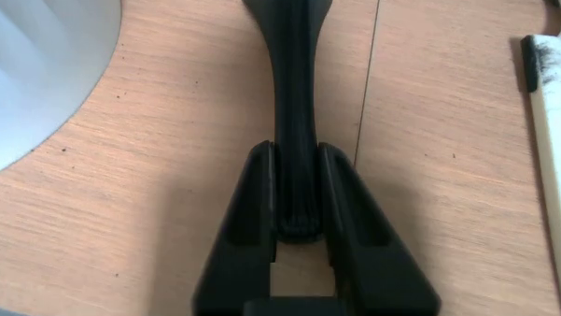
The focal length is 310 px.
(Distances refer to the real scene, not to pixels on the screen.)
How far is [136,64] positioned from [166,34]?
2.2cm

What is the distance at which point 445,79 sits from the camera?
0.511ft

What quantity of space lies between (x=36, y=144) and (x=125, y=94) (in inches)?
1.83

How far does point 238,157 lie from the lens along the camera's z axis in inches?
5.43

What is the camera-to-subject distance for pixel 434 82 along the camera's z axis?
0.509 ft

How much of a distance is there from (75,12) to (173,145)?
6.5 centimetres

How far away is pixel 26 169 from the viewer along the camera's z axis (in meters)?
0.135

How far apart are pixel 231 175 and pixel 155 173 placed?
0.034 metres

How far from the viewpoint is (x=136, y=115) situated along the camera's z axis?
5.57 inches

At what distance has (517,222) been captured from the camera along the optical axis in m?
0.137

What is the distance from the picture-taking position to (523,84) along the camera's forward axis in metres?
0.156

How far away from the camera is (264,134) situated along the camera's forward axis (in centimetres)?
14.2

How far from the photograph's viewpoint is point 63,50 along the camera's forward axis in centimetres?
12.0

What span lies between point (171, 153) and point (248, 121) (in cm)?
3.8

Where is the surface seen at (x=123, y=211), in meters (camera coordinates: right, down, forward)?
(-0.068, 0.023, 0.130)

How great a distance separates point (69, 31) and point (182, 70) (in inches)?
1.85

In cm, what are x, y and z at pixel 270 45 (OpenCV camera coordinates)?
(-0.5, -5.2, 14.1)

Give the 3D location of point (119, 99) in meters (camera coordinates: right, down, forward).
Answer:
(-0.077, -0.028, 0.143)
